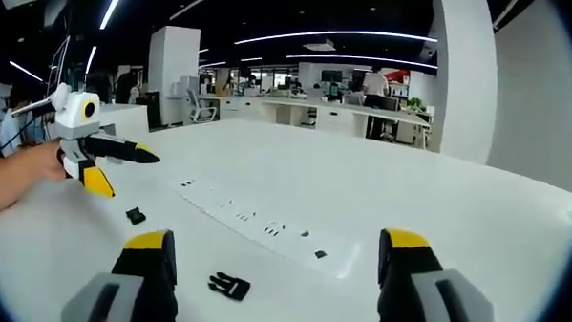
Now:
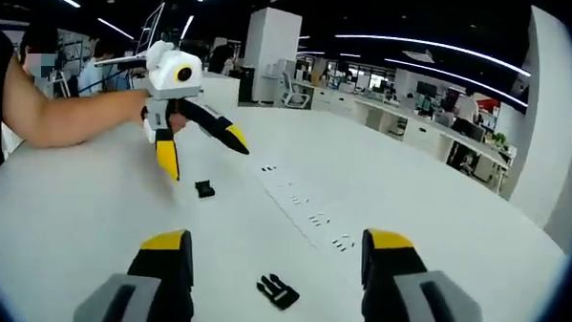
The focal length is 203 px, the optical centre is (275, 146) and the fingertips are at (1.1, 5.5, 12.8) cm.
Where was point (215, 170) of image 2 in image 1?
[139, 196]
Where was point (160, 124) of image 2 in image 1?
[80, 157]
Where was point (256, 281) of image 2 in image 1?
[207, 282]
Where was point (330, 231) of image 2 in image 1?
[259, 222]
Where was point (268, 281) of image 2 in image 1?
[217, 279]
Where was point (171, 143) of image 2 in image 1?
[96, 168]
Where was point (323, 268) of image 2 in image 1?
[262, 255]
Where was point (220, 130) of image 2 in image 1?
[130, 152]
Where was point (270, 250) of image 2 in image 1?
[209, 252]
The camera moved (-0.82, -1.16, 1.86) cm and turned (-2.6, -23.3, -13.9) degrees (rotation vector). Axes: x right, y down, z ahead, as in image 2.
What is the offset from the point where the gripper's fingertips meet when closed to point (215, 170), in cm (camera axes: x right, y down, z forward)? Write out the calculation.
In image 1: (139, 196)
Lens distortion: too large to triangulate
Depth by eye ~ 29.1 cm
Right of the camera ~ -9.0 cm
Down from the camera ~ 3.6 cm
Offset = (right, down, depth) - fingertips = (-9.0, 3.6, 29.1) - (1.1, 5.5, 12.8) = (-10.1, -1.9, 16.3) cm
Between the fingers? no
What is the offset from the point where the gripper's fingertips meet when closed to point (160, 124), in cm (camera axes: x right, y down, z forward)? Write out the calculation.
In image 1: (80, 157)
Lens distortion: too large to triangulate
Depth by eye ~ 23.9 cm
Right of the camera ~ -15.4 cm
Down from the camera ~ -3.0 cm
Offset = (right, down, depth) - fingertips = (-15.4, -3.0, 23.9) - (1.1, 5.5, 12.8) = (-16.5, -8.5, 11.1) cm
Between the fingers? no
